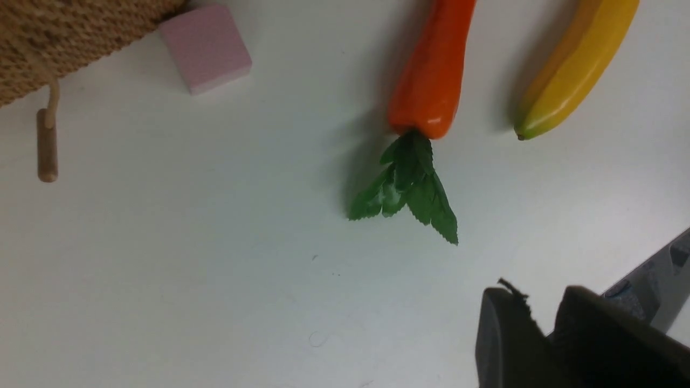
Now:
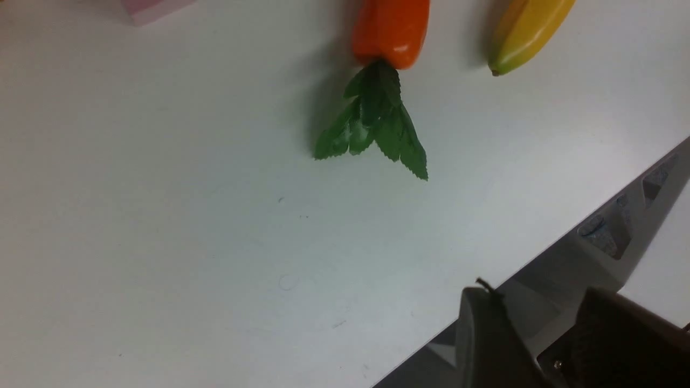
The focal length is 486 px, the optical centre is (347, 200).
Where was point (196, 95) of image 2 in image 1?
[242, 157]
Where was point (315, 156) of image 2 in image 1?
[349, 217]
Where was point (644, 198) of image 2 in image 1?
[672, 265]
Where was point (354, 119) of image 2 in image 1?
[388, 183]
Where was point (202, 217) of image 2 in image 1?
[240, 272]
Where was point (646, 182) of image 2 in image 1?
[673, 249]
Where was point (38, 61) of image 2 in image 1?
[102, 125]
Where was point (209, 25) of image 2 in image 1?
[258, 95]
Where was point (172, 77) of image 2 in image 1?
[221, 141]
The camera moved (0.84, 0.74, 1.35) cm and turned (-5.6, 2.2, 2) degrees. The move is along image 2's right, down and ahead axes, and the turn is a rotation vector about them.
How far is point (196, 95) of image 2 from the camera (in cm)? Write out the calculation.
Same point in image 1: (242, 157)
Lens distortion: small
Corrected for the turn = (242, 157) rotated by (5.6, -2.2, -2) degrees = (218, 112)
Shift in x = 218 - 196 = 22 px
Pixels from centre = 218 - 347 = -129 px
Depth = (focal length * move right - pixels from centre * move ahead) / shift = (486 * 0.84 - (-129) * 1.35) / 22 = (408.24 - (-174.15)) / 22 = 582.39 / 22 = 26.5 cm
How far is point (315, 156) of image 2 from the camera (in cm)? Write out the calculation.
Same point in image 1: (349, 217)
Lens distortion: small
Corrected for the turn = (349, 217) rotated by (5.6, -2.2, -2) degrees = (330, 170)
Shift in x = 330 - 315 = 15 px
Pixels from centre = 330 - 347 = -17 px
Depth = (focal length * move right - pixels from centre * move ahead) / shift = (486 * 0.84 - (-17) * 1.35) / 15 = (408.24 - (-22.95)) / 15 = 431.19 / 15 = 28.7 cm
